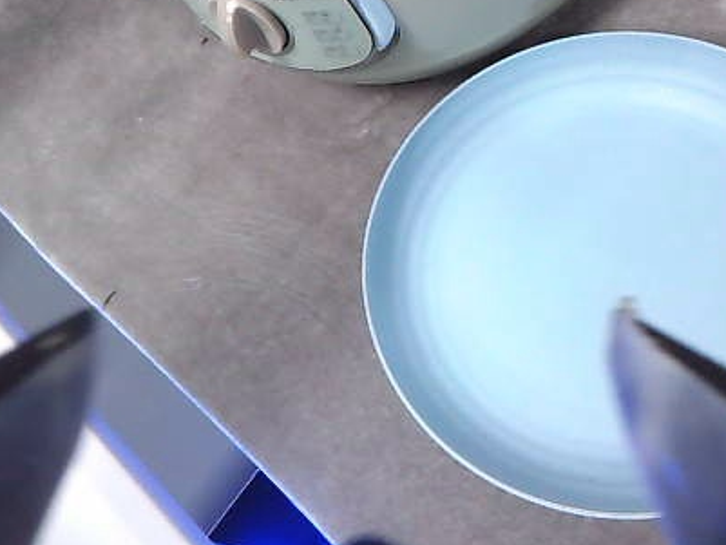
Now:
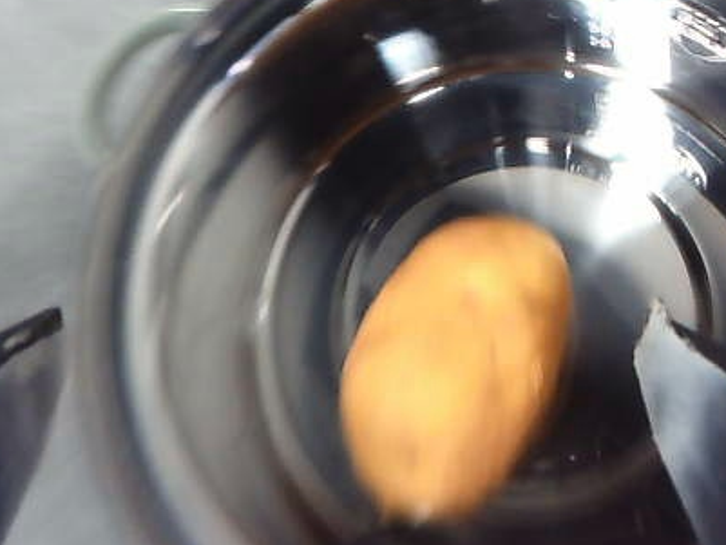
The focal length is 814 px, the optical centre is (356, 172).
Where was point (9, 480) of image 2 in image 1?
on the gripper
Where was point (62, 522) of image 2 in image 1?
[109, 112]
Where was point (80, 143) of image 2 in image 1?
out of view
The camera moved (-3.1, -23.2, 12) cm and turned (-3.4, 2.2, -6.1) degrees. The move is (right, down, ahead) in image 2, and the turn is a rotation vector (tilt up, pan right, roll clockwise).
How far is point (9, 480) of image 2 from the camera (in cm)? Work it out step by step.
Match in image 1: it moves with the camera, so can't triangulate
Depth by eye ~ 11.1 cm
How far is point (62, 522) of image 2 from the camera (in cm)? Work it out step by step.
Match in image 1: (109, 112)
Lens distortion: small
Corrected for the turn = (109, 112) rotated by (3.4, -2.2, 6.1) degrees = (83, 34)
Disparity in y = 34 - 522 = -488 px
Pixels from centre = 34 - 172 = -138 px
Depth = (focal length * move down - pixels from centre * move ahead) / disparity = (814 * (-23.2) - (-138) * 12) / (-488) = (-18884.8 - (-1656)) / (-488) = -17228.8 / (-488) = 35.3 cm
